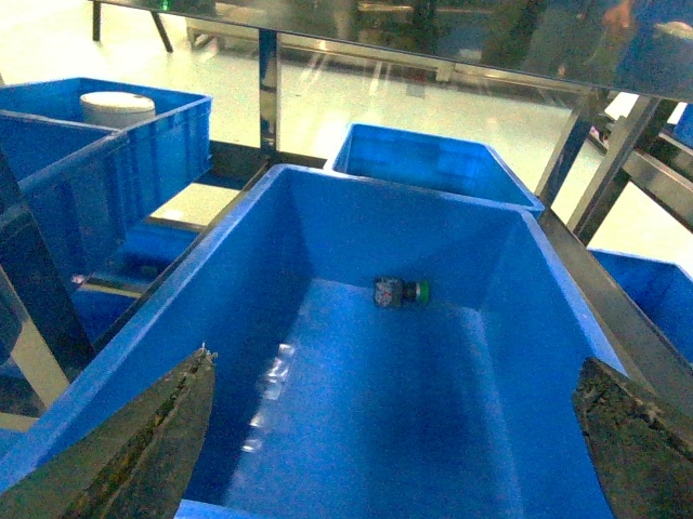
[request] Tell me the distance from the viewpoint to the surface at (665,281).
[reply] 130.1 centimeters
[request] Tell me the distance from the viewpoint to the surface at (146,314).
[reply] 29.8 centimeters
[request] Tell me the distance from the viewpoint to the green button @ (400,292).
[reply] 62.7 centimeters
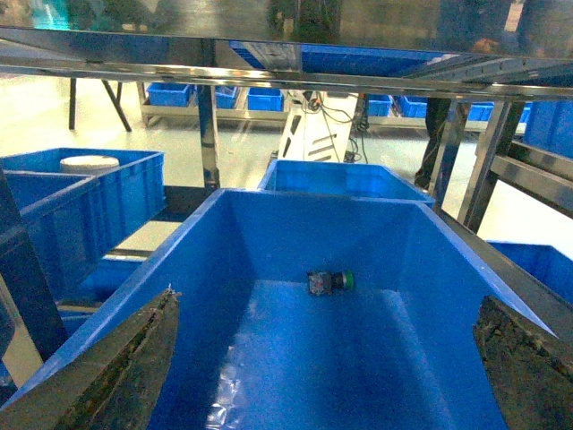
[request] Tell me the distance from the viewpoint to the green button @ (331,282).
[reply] 62.0 centimeters
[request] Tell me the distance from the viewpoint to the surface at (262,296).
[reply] 60.7 centimeters
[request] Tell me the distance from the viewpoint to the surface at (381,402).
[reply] 41.8 centimeters
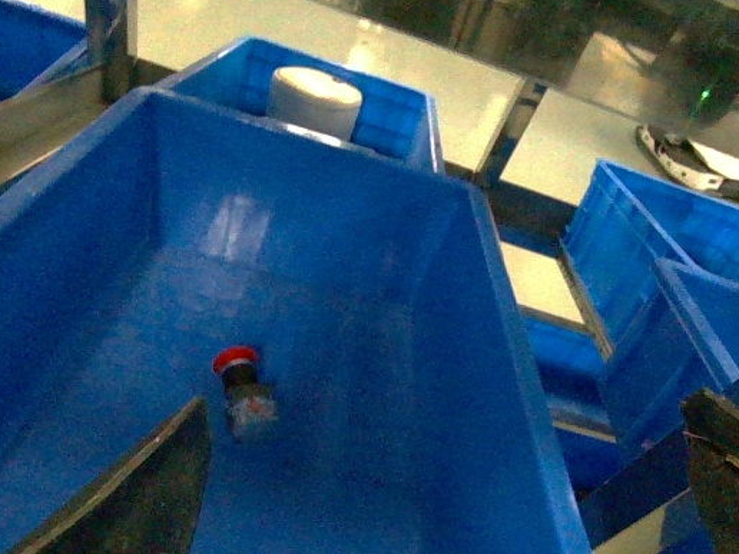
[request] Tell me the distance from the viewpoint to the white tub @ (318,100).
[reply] 88.0 centimeters
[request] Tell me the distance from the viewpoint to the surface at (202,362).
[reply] 52.7 centimeters
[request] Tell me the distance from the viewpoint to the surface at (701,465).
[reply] 9.2 centimeters
